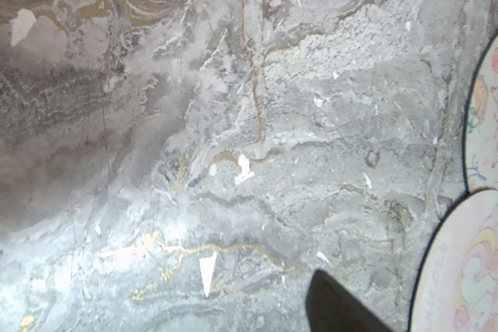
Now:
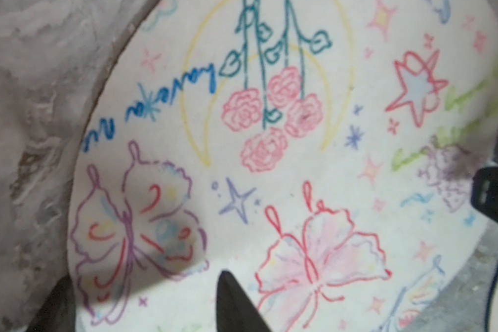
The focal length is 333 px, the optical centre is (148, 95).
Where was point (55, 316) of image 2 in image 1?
on the gripper
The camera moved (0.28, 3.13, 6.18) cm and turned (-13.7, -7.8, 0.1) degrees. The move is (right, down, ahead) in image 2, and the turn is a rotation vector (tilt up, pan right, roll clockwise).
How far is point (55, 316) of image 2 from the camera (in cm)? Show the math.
Same point in image 1: it moves with the camera, so can't triangulate
Depth by eye ≈ 7.6 cm
